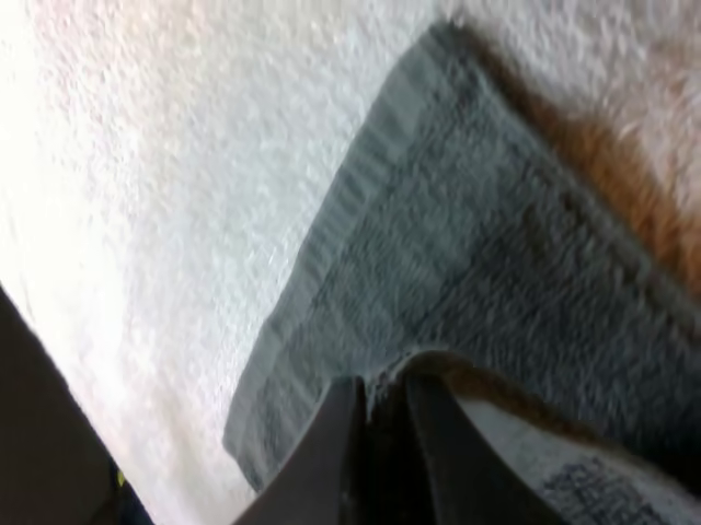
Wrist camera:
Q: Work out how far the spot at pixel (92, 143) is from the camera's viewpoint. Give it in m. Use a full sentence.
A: Measured from the camera, the spot at pixel (92, 143) is 0.377 meters away.
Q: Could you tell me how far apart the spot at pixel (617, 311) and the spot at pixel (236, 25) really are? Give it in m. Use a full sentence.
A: Measured in 3D, the distance from the spot at pixel (617, 311) to the spot at pixel (236, 25) is 0.169 meters.
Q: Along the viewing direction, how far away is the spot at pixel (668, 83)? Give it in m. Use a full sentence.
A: Along the camera's viewing axis, the spot at pixel (668, 83) is 0.135 meters out.
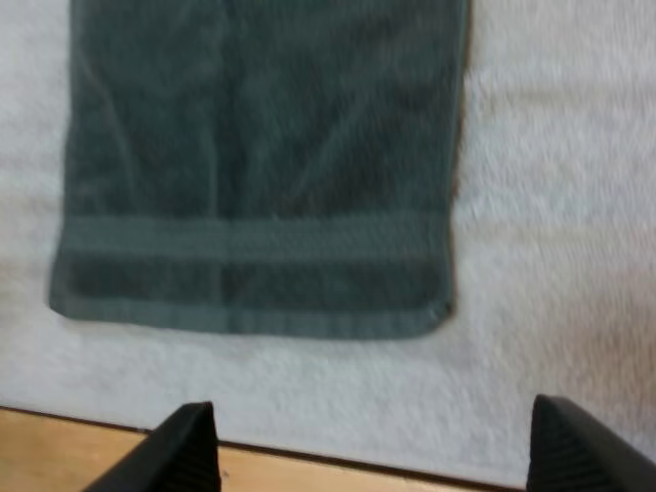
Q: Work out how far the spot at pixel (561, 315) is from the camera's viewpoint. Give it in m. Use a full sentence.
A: Measured from the camera, the spot at pixel (561, 315) is 0.337 meters away.
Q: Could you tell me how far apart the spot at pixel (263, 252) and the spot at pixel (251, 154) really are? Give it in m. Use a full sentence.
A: Measured in 3D, the distance from the spot at pixel (263, 252) to the spot at pixel (251, 154) is 0.065 meters.
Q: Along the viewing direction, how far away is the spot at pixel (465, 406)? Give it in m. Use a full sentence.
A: Along the camera's viewing axis, the spot at pixel (465, 406) is 0.359 meters out.
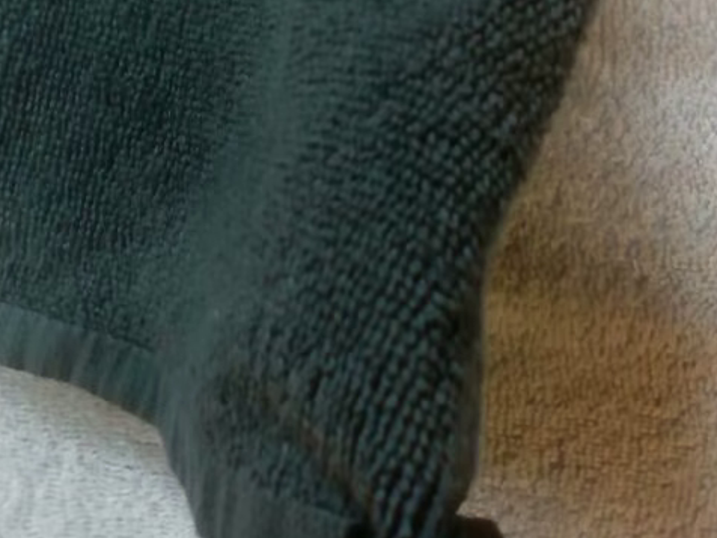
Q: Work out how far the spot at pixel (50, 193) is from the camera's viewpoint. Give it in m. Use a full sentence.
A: Measured from the camera, the spot at pixel (50, 193) is 0.201 meters away.
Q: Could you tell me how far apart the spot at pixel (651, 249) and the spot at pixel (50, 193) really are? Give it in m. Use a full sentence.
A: Measured in 3D, the distance from the spot at pixel (651, 249) to the spot at pixel (50, 193) is 0.129 meters.
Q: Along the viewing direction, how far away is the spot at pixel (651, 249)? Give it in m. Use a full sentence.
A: Along the camera's viewing axis, the spot at pixel (651, 249) is 0.193 meters out.
